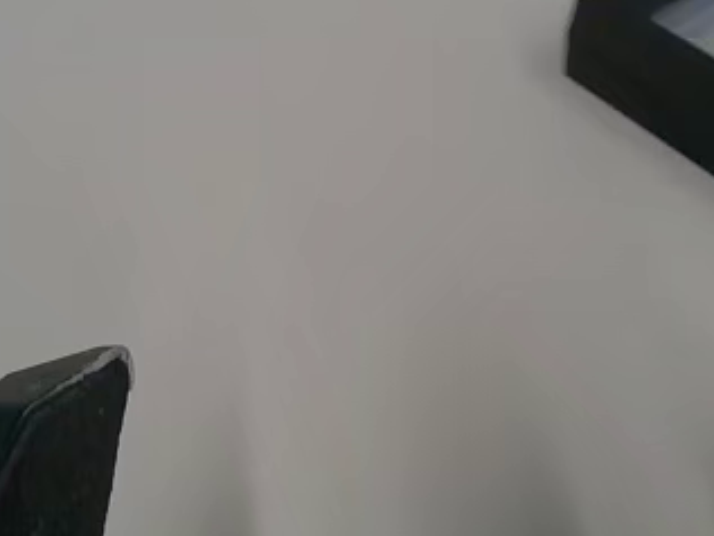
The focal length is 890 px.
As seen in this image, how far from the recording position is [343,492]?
133 millimetres

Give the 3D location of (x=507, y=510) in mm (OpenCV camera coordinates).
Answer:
(22, 36, 131)

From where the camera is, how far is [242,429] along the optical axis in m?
0.140

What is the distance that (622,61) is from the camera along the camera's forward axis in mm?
180

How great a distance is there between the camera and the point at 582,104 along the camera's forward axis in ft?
0.619

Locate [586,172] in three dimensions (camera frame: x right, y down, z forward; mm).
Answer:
(45, -19, 176)

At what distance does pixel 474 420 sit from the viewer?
141 mm

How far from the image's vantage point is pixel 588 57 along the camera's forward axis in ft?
0.614

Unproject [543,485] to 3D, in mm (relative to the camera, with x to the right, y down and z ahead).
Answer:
(28, 33, 133)

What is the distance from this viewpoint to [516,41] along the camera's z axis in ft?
0.665

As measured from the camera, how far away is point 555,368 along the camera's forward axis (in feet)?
0.478

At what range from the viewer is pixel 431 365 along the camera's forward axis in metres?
0.147
